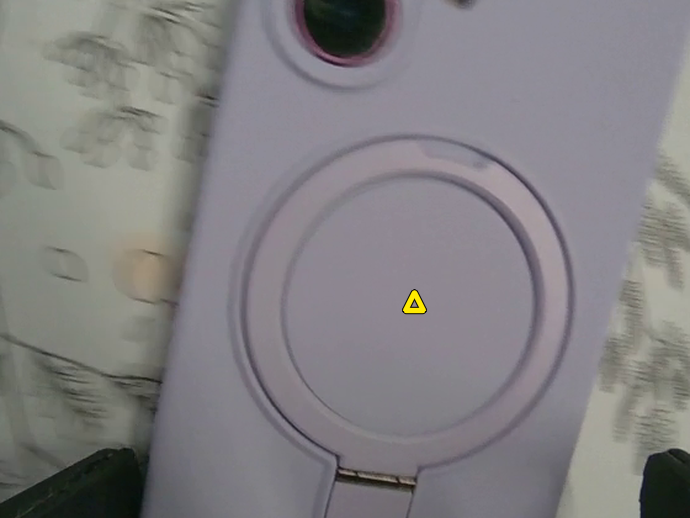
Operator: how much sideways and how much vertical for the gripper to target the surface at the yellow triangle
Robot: right 0.3 centimetres, up 3.1 centimetres
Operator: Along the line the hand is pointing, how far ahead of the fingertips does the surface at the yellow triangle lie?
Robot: 0.9 centimetres
